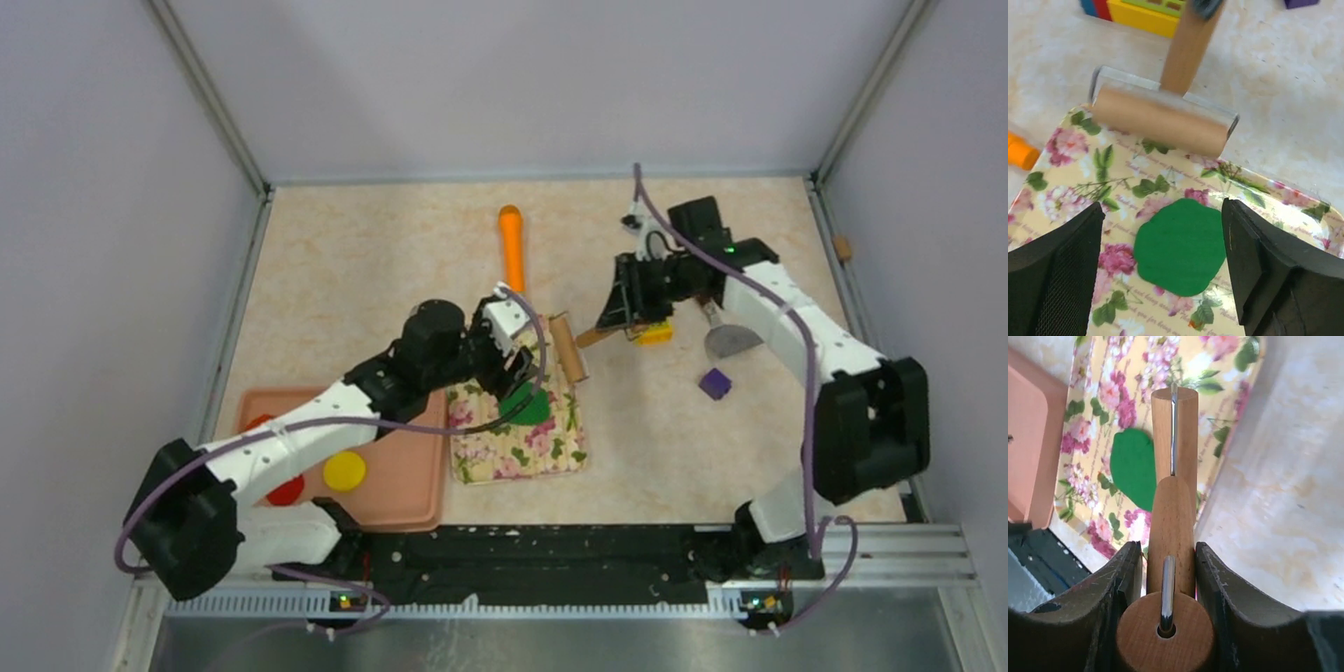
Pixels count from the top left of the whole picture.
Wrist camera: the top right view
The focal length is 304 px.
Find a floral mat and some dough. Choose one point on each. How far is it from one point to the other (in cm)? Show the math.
Floral mat: pixel (1075, 182), depth ~ 30.7 cm
Dough: pixel (1180, 245), depth ~ 28.1 cm
Offset across the image ~ 12.0 cm
Depth offset = 30.7 - 28.1 = 2.6 cm
Total distance = sqrt(offset across the image**2 + depth offset**2) = sqrt(12.0**2 + 2.6**2) = 12.3 cm
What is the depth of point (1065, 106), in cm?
33.6
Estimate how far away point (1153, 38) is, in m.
0.354
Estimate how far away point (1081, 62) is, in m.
0.350
